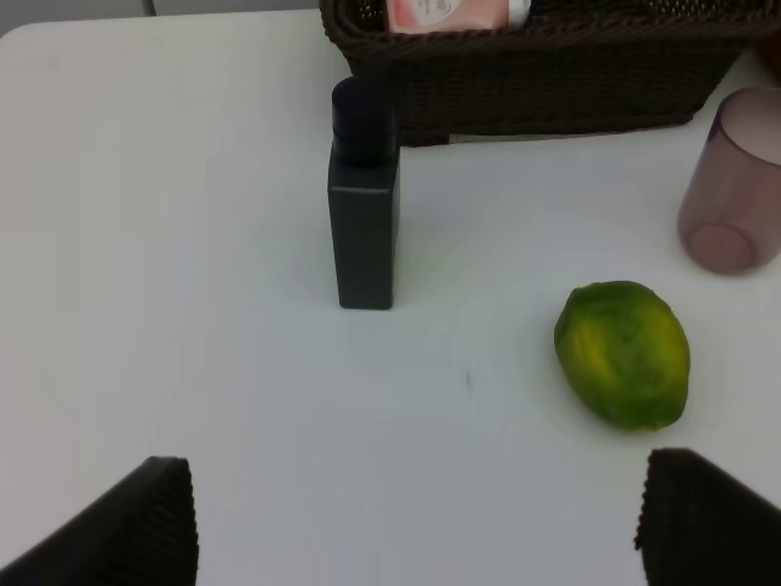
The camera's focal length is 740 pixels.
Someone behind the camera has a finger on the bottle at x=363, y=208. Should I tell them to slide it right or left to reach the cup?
right
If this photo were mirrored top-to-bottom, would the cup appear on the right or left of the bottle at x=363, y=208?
right
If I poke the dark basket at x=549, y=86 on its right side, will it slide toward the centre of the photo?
yes
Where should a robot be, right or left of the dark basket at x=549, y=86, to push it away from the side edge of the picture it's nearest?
right
